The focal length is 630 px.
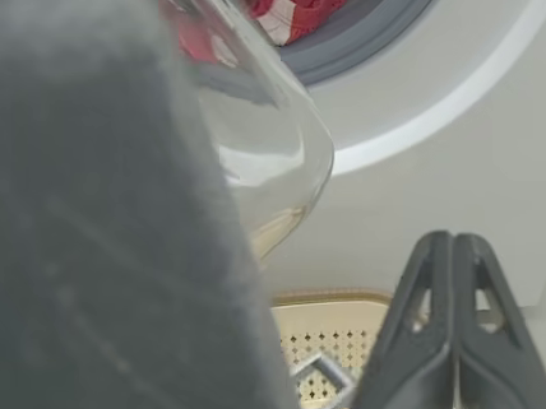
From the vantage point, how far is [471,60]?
410mm

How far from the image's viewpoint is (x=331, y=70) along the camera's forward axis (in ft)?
1.408

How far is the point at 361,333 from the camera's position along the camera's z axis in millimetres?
517

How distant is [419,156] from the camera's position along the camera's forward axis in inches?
17.96

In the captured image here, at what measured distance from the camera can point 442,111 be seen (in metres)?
0.437

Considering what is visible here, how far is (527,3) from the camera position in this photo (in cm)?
37.6

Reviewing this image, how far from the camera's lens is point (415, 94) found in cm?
43.5

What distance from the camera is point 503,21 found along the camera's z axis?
1.273 ft
